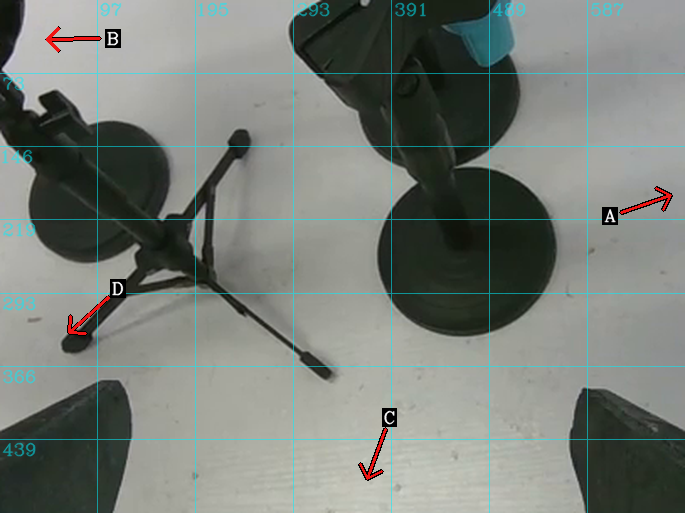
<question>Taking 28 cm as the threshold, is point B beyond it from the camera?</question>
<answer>yep</answer>
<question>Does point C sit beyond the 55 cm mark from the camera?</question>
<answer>nope</answer>
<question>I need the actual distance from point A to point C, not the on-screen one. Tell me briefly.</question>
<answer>25 cm</answer>
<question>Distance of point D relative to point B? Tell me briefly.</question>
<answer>That's roughly 30 cm.</answer>
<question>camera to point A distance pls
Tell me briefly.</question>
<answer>44 cm, roughly.</answer>
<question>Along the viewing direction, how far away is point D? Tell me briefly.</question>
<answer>Looks like 51 cm.</answer>
